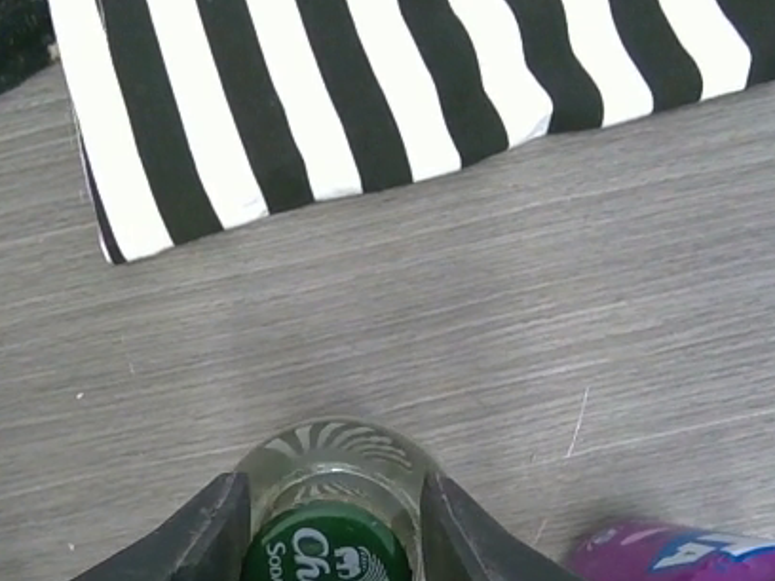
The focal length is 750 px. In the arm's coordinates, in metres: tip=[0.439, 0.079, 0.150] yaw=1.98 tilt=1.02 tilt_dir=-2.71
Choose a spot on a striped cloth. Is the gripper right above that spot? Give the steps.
Striped cloth: pixel (255, 80)
Spot straight below the gripper: (334, 492)
Gap right in the picture: about -0.036 m
Gap up in the picture: about 0.162 m
Picture right, in the arm's axes = (cos(yaw), sin(yaw)) = (cos(1.98), sin(1.98)) = (-0.398, 0.917)
Picture up, in the arm's axes = (-sin(yaw), cos(yaw)) = (-0.917, -0.398)
Move = gap right * picture right + gap up * picture up = -0.036 * (-0.398, 0.917) + 0.162 * (-0.917, -0.398) = (-0.134, -0.097) m
Goal = tip + move = (0.439, 0.079) + (-0.134, -0.097) = (0.305, -0.018) m
Length of the move = sqrt((-0.134)^2 + (-0.097)^2) = 0.165 m
Lined up (within 0.02 m)? 0.165 >= 0.02, so no
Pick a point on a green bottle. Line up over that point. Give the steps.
Green bottle: pixel (331, 570)
Spot straight below the gripper: (334, 492)
Gap right in the picture: about 0.001 m
Gap up in the picture: about -0.012 m
Picture right, in the arm's axes = (cos(yaw), sin(yaw)) = (cos(1.98), sin(1.98)) = (-0.398, 0.917)
Picture up, in the arm's axes = (-sin(yaw), cos(yaw)) = (-0.917, -0.398)
Move = gap right * picture right + gap up * picture up = 0.001 * (-0.398, 0.917) + (-0.012) * (-0.917, -0.398) = (0.011, 0.006) m
Goal = tip + move = (0.439, 0.079) + (0.011, 0.006) = (0.450, 0.085) m
Length of the move = sqrt(0.011^2 + 0.006^2) = 0.013 m
Lined up before moving (within 0.02 m)? 0.013 < 0.02, so yes
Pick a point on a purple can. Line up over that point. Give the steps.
Purple can: pixel (679, 574)
Spot straight below the gripper: (334, 492)
Gap right in the picture: about 0.084 m
Gap up in the picture: about -0.019 m
Picture right, in the arm's axes = (cos(yaw), sin(yaw)) = (cos(1.98), sin(1.98)) = (-0.398, 0.917)
Picture up, in the arm's axes = (-sin(yaw), cos(yaw)) = (-0.917, -0.398)
Move = gap right * picture right + gap up * picture up = 0.084 * (-0.398, 0.917) + (-0.019) * (-0.917, -0.398) = (-0.016, 0.085) m
Goal = tip + move = (0.439, 0.079) + (-0.016, 0.085) = (0.423, 0.164) m
Length of the move = sqrt((-0.016)^2 + 0.085^2) = 0.086 m
Lined up before moving (within 0.02 m)? 0.086 >= 0.02, so no
